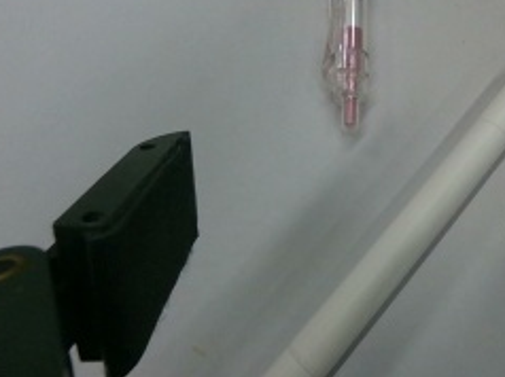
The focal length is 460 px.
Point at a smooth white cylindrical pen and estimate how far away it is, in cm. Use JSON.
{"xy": [319, 348], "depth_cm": 12.5}
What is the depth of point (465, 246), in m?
0.143
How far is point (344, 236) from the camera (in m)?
0.145
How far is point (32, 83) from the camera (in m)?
0.169
